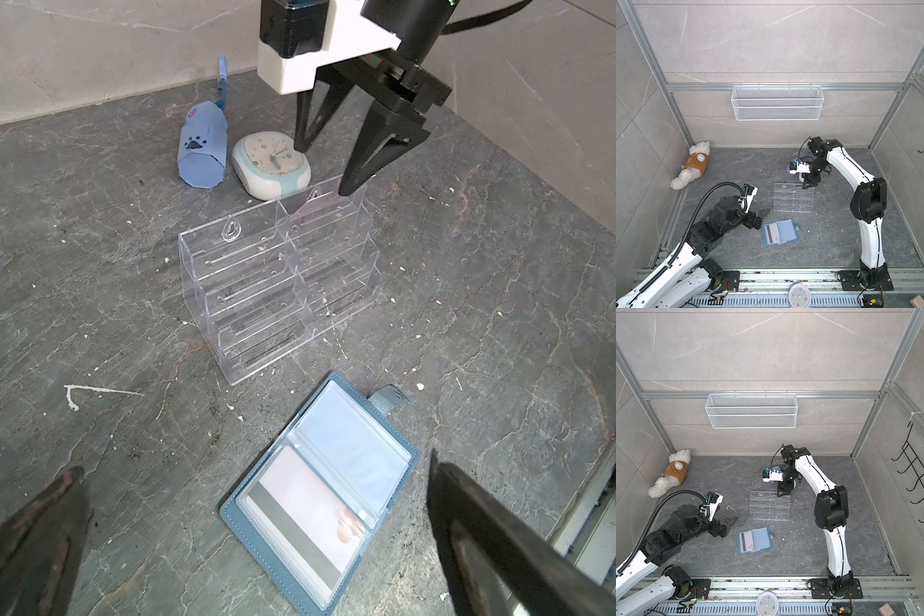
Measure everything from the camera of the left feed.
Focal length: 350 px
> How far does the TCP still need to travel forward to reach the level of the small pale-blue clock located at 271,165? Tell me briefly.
41.9 centimeters or so.
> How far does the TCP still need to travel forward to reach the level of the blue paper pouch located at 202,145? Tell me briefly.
37.7 centimeters or so.
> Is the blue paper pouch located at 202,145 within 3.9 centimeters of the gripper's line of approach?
No.
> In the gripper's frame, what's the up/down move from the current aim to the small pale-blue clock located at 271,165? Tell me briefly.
2.3 centimeters up relative to the gripper axis.
